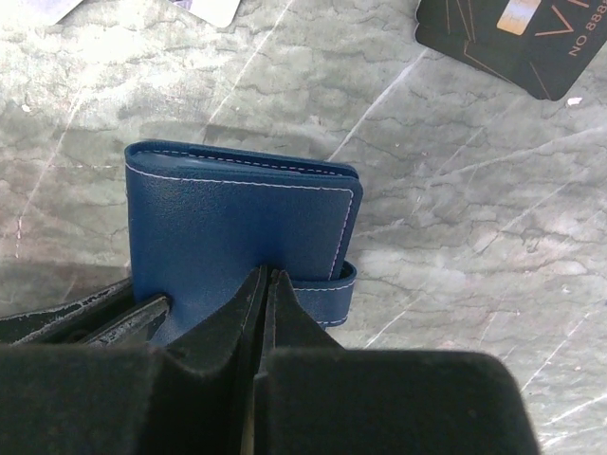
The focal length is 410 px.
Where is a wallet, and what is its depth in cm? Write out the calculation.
Pixel: (235, 210)
Opposite edges: (130, 242), (350, 236)
Span in the image = √((350 − 130)² + (242 − 236)²) = 220 px
Actual span ≈ 7.8 cm
Distance from the camera = focal length × actual span ÷ span in the image = 410 × 7.8 ÷ 220 = 14.5 cm
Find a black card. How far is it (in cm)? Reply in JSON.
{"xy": [548, 35], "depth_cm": 11.7}
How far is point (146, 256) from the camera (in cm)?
14.8
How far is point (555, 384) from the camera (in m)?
0.219
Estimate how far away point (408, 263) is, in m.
0.168
